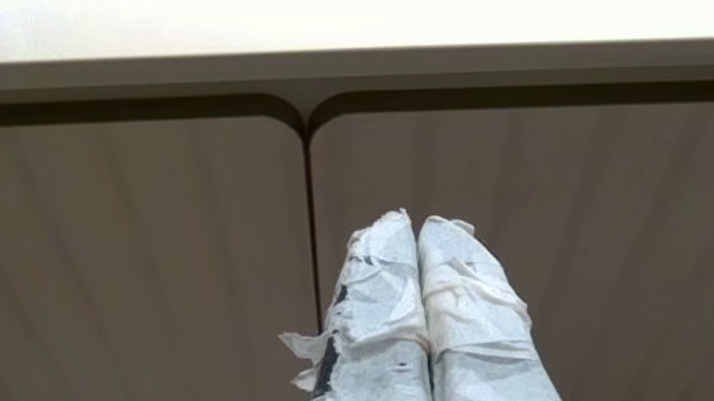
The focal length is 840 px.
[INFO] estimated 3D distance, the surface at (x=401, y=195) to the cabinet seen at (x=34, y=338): 11 in
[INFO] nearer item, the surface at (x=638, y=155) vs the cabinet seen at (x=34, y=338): the surface at (x=638, y=155)
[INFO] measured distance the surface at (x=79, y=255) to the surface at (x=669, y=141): 13 in
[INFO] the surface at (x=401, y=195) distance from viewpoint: 18 in
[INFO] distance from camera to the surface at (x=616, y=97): 16 in
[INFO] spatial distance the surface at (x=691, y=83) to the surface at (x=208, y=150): 9 in
